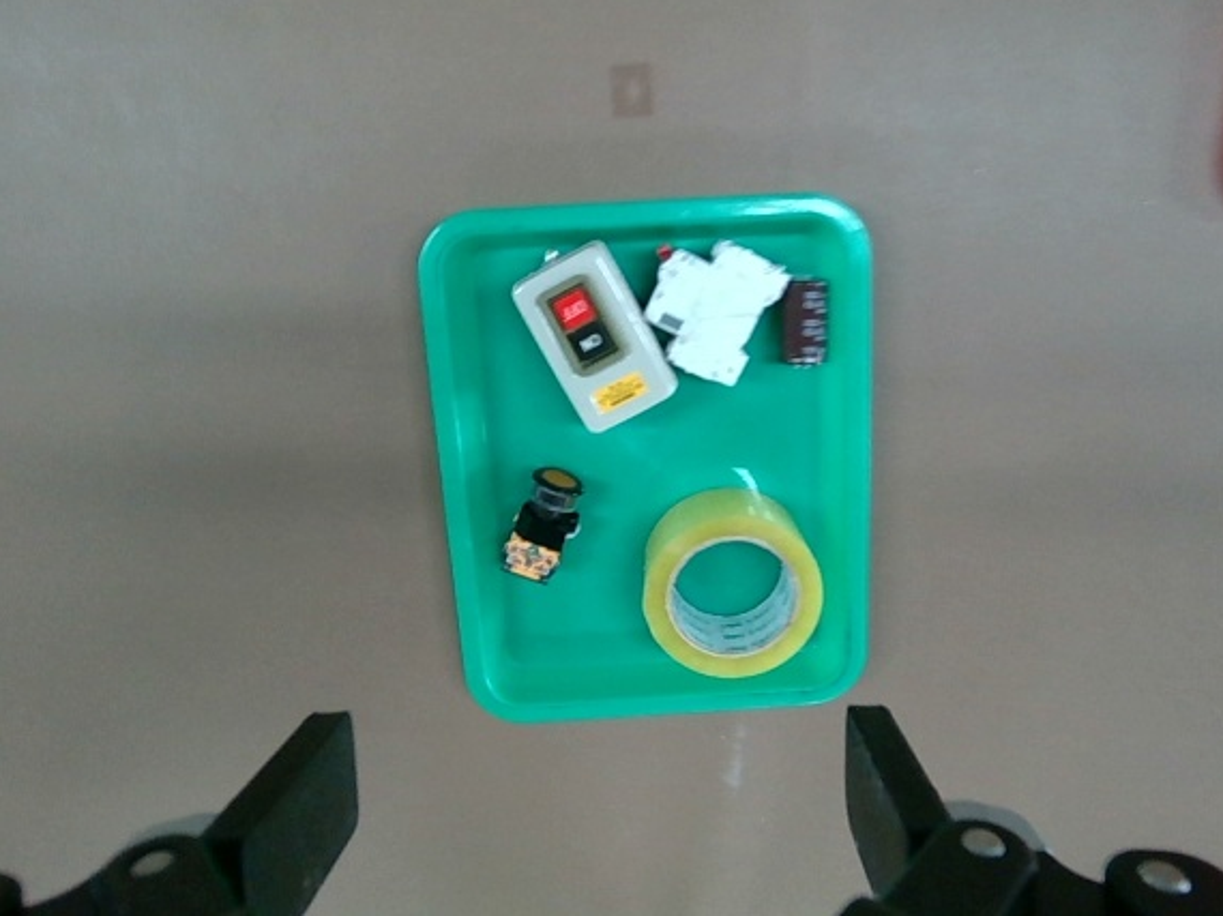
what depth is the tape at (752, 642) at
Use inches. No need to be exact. 21
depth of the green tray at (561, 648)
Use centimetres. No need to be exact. 57
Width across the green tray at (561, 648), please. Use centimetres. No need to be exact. 26
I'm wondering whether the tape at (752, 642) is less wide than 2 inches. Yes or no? No.
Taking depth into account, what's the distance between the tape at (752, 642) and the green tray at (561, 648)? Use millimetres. 133
